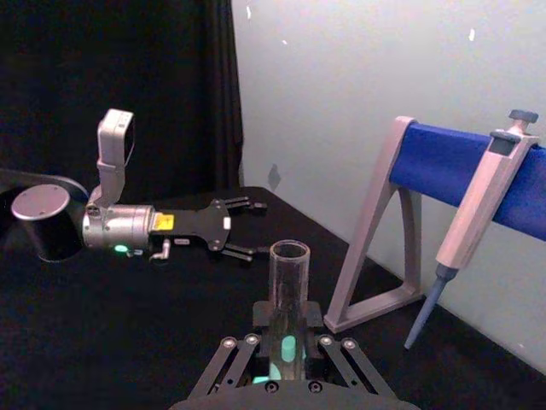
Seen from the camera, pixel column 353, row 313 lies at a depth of 45.6 cm.
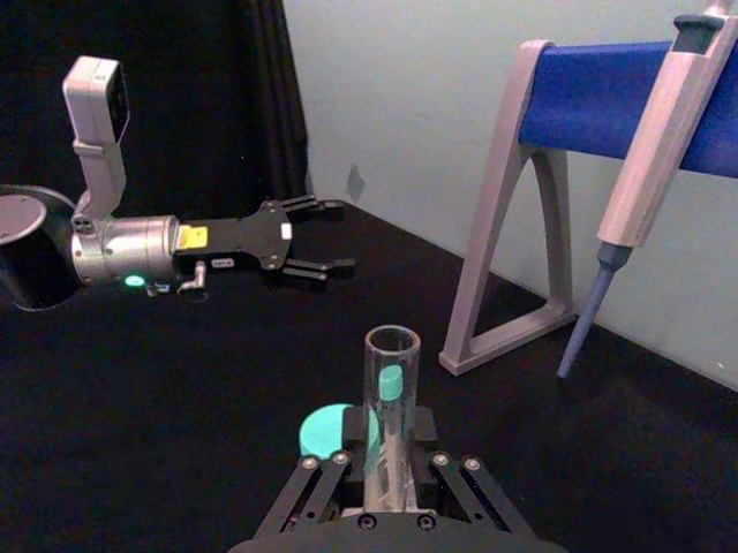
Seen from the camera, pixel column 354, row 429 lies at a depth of 14.6 cm.
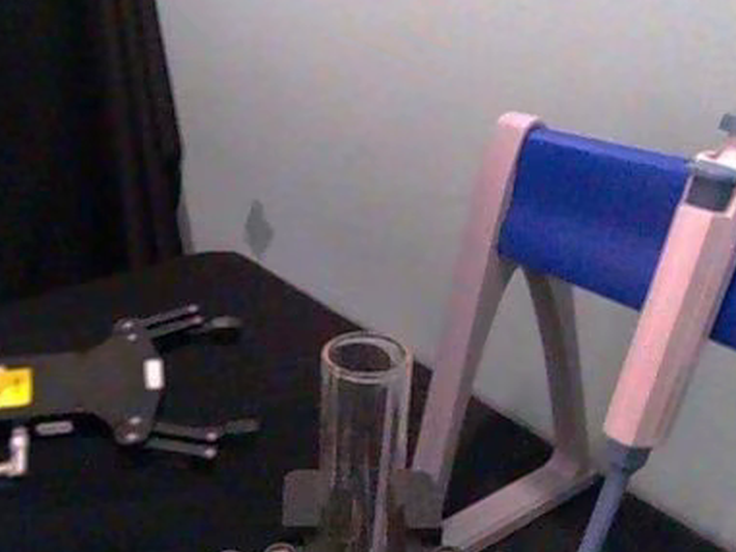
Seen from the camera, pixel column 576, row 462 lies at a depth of 53.1 cm.
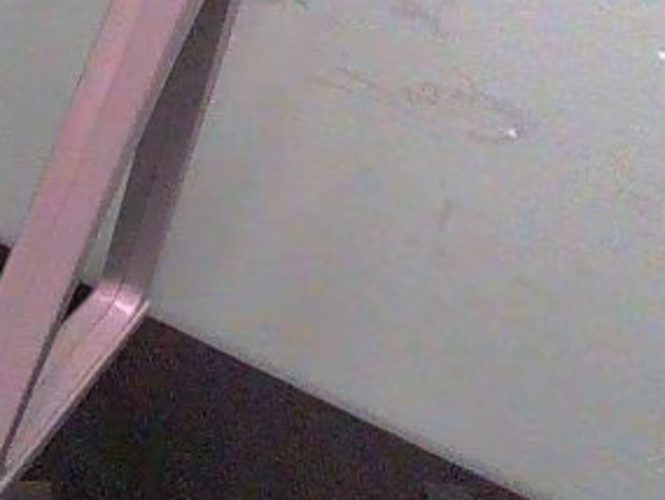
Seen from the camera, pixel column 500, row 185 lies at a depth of 40.2 cm.
